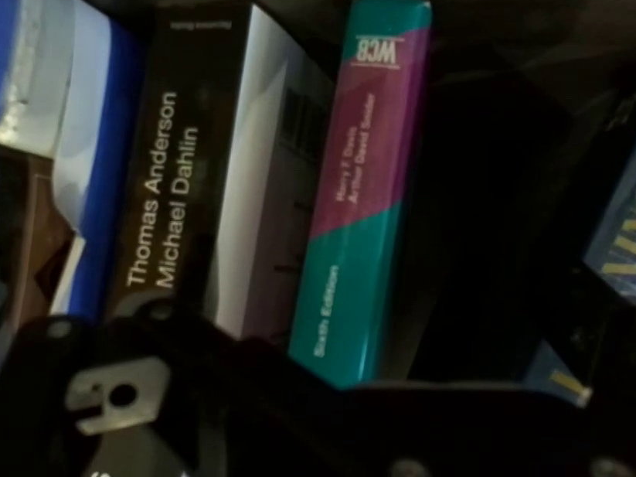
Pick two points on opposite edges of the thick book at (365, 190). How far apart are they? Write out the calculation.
Actual size ≈ 2.2 cm
Opposite edges: (319, 183), (403, 197)
Size in the image = sqrt((403 - 319)^2 + (197 - 183)^2) = 85 px
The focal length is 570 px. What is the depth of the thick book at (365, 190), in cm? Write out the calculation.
Distance from the camera = focal length * actual size / size in the image = 570 * 2.2 / 85 = 14.8 cm
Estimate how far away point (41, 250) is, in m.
0.163
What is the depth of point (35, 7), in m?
0.160
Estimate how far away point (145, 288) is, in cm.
17.0
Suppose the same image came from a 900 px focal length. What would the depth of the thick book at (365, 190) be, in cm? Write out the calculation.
Distance from the camera = focal length * actual size / size in the image = 900 * 2.2 / 85 = 23.3 cm
